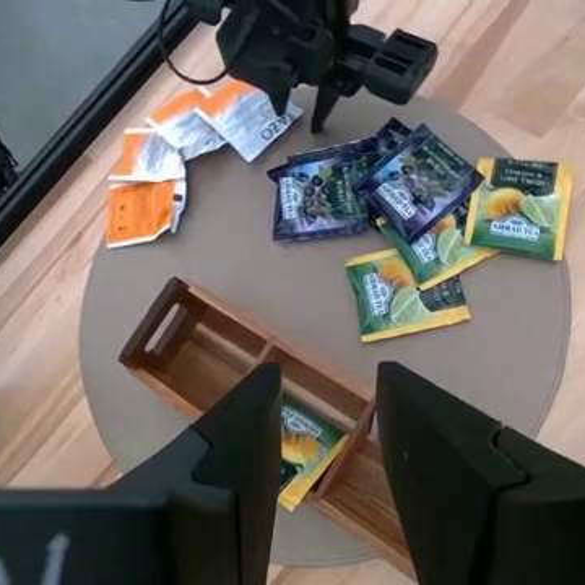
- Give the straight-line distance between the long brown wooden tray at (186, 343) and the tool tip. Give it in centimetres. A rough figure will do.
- 31 centimetres.
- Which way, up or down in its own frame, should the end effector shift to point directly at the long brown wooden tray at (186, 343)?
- Down.
